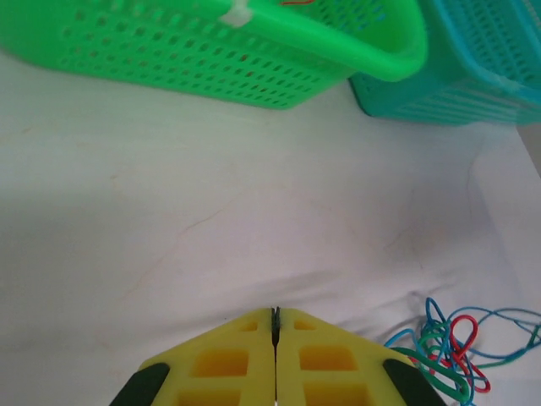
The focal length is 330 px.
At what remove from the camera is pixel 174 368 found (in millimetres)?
63

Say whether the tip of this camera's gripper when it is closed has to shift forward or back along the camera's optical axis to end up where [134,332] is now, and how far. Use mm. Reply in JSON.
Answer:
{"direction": "forward", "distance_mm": 56}

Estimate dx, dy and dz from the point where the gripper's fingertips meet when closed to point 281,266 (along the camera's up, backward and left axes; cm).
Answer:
(-0.5, -11.3, -0.5)

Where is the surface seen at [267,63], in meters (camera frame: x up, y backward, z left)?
(0.074, -0.176, 0.002)

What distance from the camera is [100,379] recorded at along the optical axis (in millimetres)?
137

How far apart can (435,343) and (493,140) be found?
1.252ft

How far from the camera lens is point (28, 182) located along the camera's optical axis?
0.481ft

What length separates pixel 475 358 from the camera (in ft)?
0.938

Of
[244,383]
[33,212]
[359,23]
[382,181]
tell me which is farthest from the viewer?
[382,181]

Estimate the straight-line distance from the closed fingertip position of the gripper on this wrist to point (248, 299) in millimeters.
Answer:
97

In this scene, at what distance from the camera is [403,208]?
303 mm

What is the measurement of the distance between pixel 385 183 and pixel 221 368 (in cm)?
25.9

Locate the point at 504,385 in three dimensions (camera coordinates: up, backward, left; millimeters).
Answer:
(-164, -296, -210)

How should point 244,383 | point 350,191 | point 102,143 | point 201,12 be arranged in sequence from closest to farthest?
1. point 244,383
2. point 201,12
3. point 102,143
4. point 350,191

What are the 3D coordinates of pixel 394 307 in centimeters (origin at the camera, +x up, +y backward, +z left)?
(-8.0, -25.1, -9.4)

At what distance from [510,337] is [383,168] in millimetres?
216

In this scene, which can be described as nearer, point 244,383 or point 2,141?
point 244,383

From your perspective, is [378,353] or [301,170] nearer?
[378,353]

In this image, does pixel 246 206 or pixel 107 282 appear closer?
pixel 107 282

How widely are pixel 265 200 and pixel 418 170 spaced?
20.2cm

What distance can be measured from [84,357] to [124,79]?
5.36 inches

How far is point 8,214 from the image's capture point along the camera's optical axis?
0.139 meters

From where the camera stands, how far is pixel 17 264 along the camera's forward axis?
13.5cm

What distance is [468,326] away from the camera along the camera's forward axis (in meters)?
0.296

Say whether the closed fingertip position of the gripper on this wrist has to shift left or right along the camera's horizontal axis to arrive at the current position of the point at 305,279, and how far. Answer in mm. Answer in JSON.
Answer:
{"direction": "right", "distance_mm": 21}

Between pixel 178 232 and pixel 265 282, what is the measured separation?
0.059 metres

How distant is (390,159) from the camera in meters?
0.319
